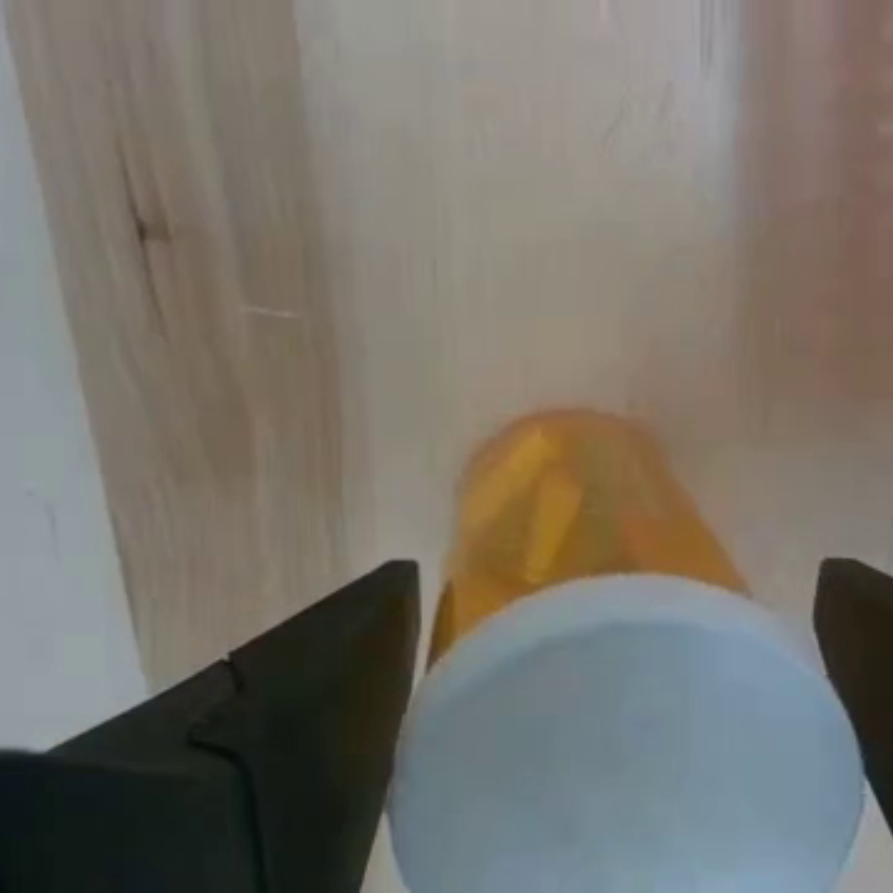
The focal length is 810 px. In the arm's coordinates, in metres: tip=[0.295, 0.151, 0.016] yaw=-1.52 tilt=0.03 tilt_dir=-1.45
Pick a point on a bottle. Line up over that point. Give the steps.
Bottle: pixel (601, 651)
Going straight down, the gripper lands at: (622, 586)
Error right in the image ~ -0.007 m
Error up in the image ~ 0.015 m (measured parallel to the ground, though from here the point appears below the landing spot)
Image right, in the arm's axes = (cos(yaw), sin(yaw)) = (cos(-1.52), sin(-1.52)) = (0.051, -0.999)
Image up, in the arm's axes = (-sin(yaw), cos(yaw)) = (0.999, 0.051)
Move = error right * image right + error up * image up = -0.007 * (0.051, -0.999) + 0.015 * (0.999, 0.051) = (0.015, 0.008) m
Goal = tip + move = (0.295, 0.151) + (0.015, 0.008) = (0.310, 0.159) m
Distance to move = sqrt(0.015**2 + 0.008**2) = 0.017 m
Already lined up (within 0.02 m)? 0.017 < 0.02, so yes
